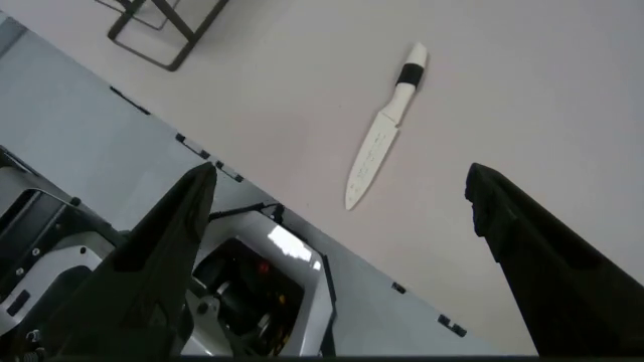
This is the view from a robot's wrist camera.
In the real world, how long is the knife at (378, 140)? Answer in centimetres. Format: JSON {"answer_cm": 18.2}
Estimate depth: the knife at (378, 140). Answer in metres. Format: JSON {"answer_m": 0.328}
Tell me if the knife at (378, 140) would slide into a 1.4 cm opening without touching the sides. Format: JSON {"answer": false}
